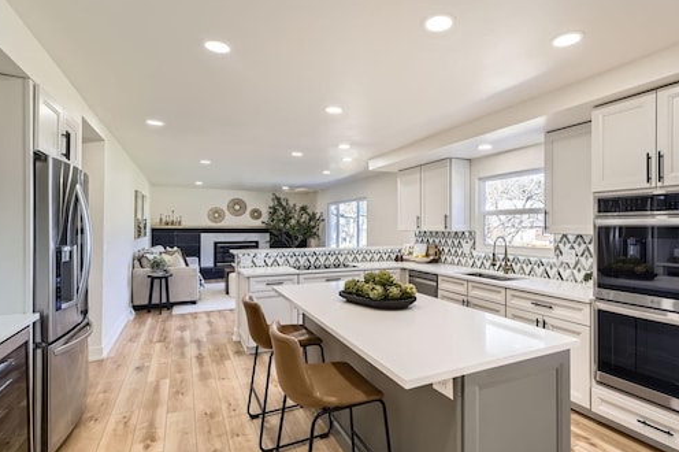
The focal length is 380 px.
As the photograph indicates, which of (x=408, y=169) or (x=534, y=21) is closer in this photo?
(x=534, y=21)

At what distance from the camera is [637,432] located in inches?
89.4

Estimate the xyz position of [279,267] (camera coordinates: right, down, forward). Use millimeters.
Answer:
(-700, 505, 4767)

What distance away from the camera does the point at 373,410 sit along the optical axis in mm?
2151

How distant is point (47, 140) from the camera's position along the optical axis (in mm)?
2440

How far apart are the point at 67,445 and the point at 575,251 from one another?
13.3 ft

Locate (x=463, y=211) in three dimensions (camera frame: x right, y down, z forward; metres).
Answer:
(1.54, -0.18, 4.59)

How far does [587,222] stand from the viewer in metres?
2.89

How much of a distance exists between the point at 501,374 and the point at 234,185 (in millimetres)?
9228

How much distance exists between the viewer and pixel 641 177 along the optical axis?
221 cm

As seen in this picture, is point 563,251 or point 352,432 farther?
point 563,251

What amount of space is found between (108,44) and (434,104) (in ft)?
7.51

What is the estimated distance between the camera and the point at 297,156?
18.7ft

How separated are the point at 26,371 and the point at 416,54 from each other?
271 centimetres

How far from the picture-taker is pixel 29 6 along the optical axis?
1.97m

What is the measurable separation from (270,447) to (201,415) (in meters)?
0.75

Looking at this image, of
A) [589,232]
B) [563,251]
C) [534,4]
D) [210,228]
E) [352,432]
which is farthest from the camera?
[210,228]

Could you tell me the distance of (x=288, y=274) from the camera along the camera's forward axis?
4.38 metres

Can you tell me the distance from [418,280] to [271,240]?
690 cm

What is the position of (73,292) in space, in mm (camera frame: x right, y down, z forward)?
(-1636, 410, 2552)

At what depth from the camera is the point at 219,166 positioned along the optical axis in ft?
22.4

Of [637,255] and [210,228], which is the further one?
[210,228]

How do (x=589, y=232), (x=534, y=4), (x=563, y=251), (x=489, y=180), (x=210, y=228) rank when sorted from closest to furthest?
(x=534, y=4), (x=589, y=232), (x=563, y=251), (x=489, y=180), (x=210, y=228)
